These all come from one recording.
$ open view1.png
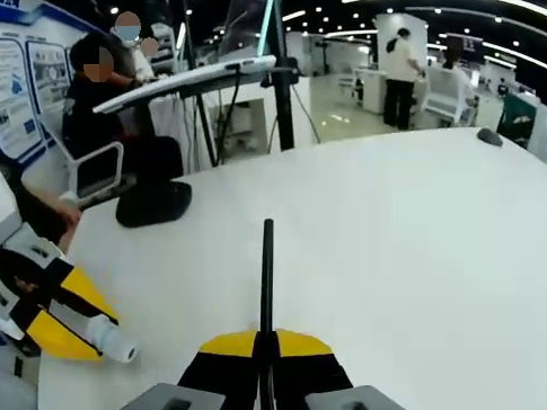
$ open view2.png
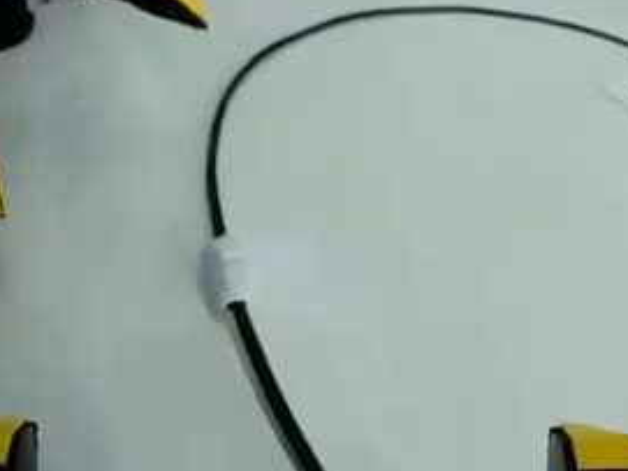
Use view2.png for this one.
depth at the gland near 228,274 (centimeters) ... 22.2
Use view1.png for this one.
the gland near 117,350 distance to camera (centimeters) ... 8.8
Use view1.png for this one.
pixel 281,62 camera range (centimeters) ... 42.2
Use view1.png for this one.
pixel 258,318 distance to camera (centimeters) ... 14.6
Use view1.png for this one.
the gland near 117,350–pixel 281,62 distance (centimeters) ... 50.6
